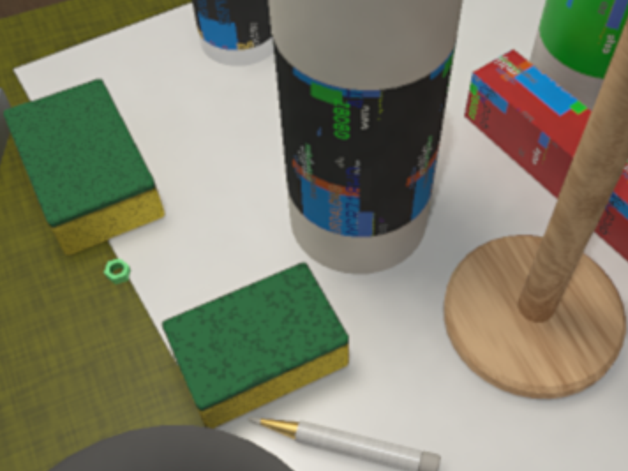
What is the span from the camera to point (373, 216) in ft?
1.376

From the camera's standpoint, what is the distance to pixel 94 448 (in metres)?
0.396

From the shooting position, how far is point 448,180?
0.508 m

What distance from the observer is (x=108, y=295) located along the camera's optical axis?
466 mm

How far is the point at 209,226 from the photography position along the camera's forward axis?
493 millimetres

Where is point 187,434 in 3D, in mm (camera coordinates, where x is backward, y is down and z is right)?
(-399, 103, -65)

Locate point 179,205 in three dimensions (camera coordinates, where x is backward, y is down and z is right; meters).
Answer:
(-0.503, -0.019, -0.087)

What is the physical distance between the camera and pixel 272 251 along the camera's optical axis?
48.0 cm

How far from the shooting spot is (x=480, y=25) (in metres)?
0.594

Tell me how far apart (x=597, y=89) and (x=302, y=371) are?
0.279m

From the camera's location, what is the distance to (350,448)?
0.397 m

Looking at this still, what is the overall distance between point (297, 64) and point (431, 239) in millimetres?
176
